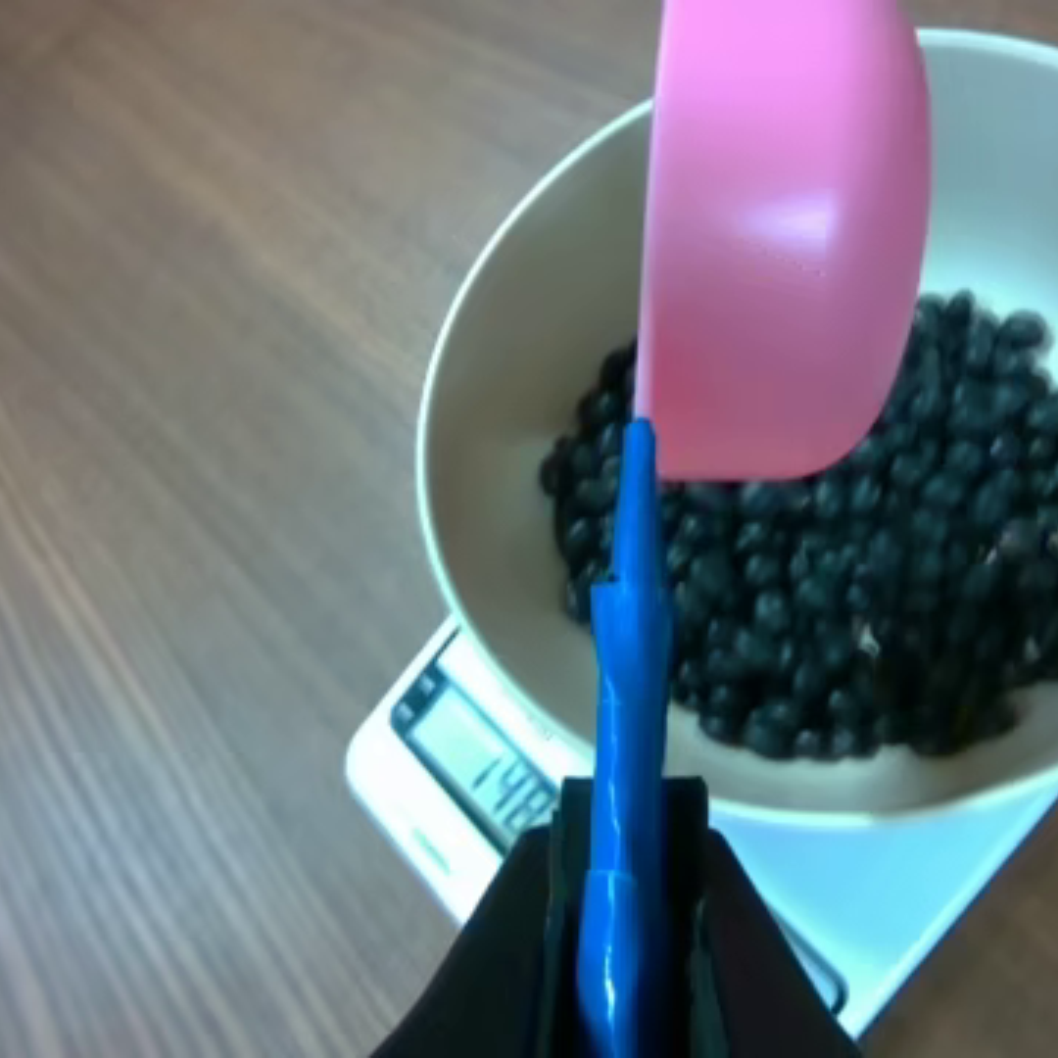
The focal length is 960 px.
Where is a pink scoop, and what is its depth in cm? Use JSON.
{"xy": [792, 121], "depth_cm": 10.7}
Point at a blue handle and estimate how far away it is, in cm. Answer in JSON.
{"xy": [621, 915], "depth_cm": 7.1}
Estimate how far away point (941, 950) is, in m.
0.23
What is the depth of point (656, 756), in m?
0.08
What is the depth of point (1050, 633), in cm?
20.1
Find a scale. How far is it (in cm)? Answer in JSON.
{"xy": [456, 765], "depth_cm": 26.6}
